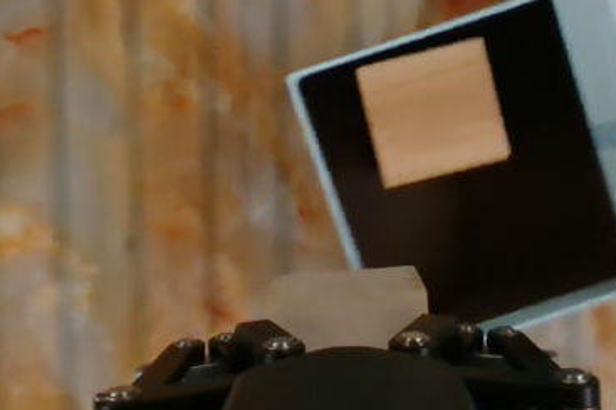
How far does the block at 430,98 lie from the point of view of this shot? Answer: 351 mm.
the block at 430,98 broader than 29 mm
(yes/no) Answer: Yes.
